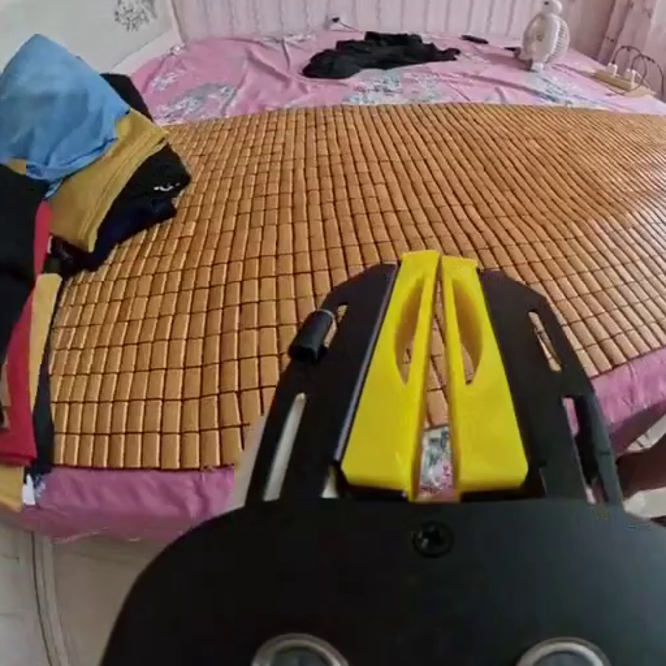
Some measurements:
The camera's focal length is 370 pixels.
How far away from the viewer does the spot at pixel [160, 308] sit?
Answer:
The depth is 26.0 inches.
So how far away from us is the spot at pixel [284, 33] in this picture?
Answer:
Roughly 77.3 inches.
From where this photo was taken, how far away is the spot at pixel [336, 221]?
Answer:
I'd estimate 29.6 inches.
